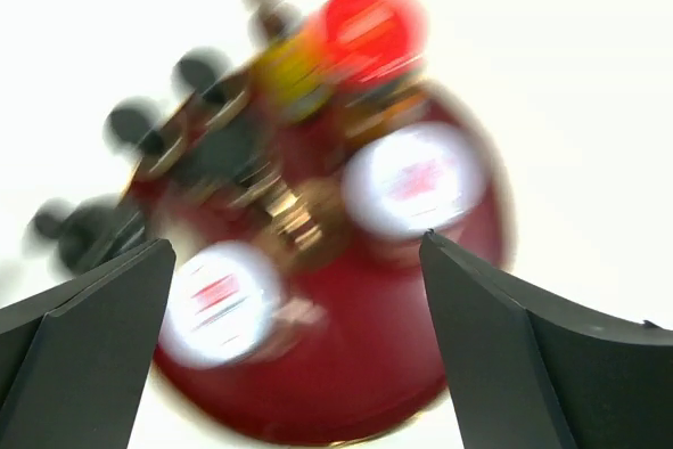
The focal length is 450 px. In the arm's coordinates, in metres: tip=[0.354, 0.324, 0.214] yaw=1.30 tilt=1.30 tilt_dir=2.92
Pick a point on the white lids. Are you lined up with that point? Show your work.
White lids: at (220, 300)
Where the gripper would land if lowered vertically: (356, 321)
Gap right in the image ≈ -0.065 m
Gap up in the image ≈ 0.003 m
Image right, in the arm's axes = (cos(yaw), sin(yaw)) = (cos(1.30), sin(1.30)) = (0.267, 0.964)
Image up, in the arm's axes = (-sin(yaw), cos(yaw)) = (-0.964, 0.267)
Move = gap right × image right + gap up × image up = -0.065 × (0.267, 0.964) + 0.003 × (-0.964, 0.267) = (-0.020, -0.062) m
Target = tip + move = (0.354, 0.324) + (-0.020, -0.062) = (0.334, 0.262) m
Length of the move = √((-0.020)² + (-0.062)²) = 0.065 m
Lined up (within 0.02 m)? 0.065 ≥ 0.02, so no
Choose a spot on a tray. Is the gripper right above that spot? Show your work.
Tray: at (388, 368)
Where the gripper would land if lowered vertically: (356, 321)
Gap right in the image ≈ 0.021 m
Gap up in the image ≈ -0.031 m
Image right, in the arm's axes = (cos(yaw), sin(yaw)) = (cos(1.30), sin(1.30)) = (0.267, 0.964)
Image up, in the arm's axes = (-sin(yaw), cos(yaw)) = (-0.964, 0.267)
Move = gap right × image right + gap up × image up = 0.021 × (0.267, 0.964) + (-0.031) × (-0.964, 0.267) = (0.035, 0.012) m
Target = tip + move = (0.354, 0.324) + (0.035, 0.012) = (0.389, 0.336) m
Length of the move = √(0.035² + 0.012²) = 0.037 m
Lined up (within 0.02 m)? 0.037 ≥ 0.02, so no
